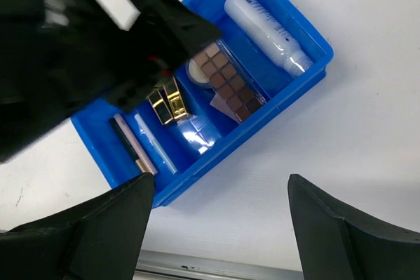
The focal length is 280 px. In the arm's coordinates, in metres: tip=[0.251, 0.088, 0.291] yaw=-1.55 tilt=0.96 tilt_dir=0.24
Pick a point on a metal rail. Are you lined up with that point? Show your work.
Metal rail: at (231, 268)
Where the gripper would land, going straight down: (283, 167)
Gap right in the picture ≈ -0.081 m
Gap up in the picture ≈ -0.159 m
Picture right, in the arm's axes = (cos(yaw), sin(yaw)) = (cos(-1.55), sin(-1.55)) = (0.021, -1.000)
Picture up, in the arm's axes = (-sin(yaw), cos(yaw)) = (1.000, 0.021)
Move = gap right * picture right + gap up * picture up = -0.081 * (0.021, -1.000) + (-0.159) * (1.000, 0.021) = (-0.161, 0.078) m
Goal = tip + move = (0.251, 0.088) + (-0.161, 0.078) = (0.090, 0.166) m
Distance to move = sqrt((-0.161)^2 + 0.078^2) = 0.179 m
Lined up (within 0.02 m)? 0.179 >= 0.02, so no
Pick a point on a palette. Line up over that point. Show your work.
Palette: at (229, 83)
Where the gripper would land, going straight down: (283, 167)
Gap right in the picture ≈ -0.072 m
Gap up in the picture ≈ 0.124 m
Picture right, in the arm's axes = (cos(yaw), sin(yaw)) = (cos(-1.55), sin(-1.55)) = (0.021, -1.000)
Picture up, in the arm's axes = (-sin(yaw), cos(yaw)) = (1.000, 0.021)
Move = gap right * picture right + gap up * picture up = -0.072 * (0.021, -1.000) + 0.124 * (1.000, 0.021) = (0.122, 0.075) m
Goal = tip + move = (0.251, 0.088) + (0.122, 0.075) = (0.373, 0.163) m
Distance to move = sqrt(0.122^2 + 0.075^2) = 0.143 m
Lined up already (within 0.02 m)? 0.143 >= 0.02, so no
